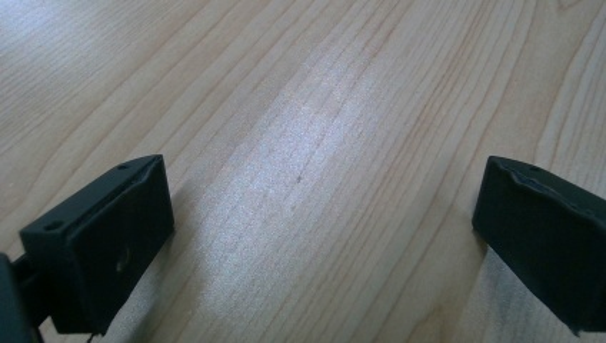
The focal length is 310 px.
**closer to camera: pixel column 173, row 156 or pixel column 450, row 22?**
Pixel column 173, row 156.

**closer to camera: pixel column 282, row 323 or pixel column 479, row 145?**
Pixel column 282, row 323.

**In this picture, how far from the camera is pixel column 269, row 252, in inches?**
3.7 in, roughly.

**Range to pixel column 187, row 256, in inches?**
I'd estimate 3.7 in.

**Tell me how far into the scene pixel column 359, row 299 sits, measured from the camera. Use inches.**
The depth is 3.5 in.

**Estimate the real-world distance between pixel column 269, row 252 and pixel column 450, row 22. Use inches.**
Approximately 4.7 in.

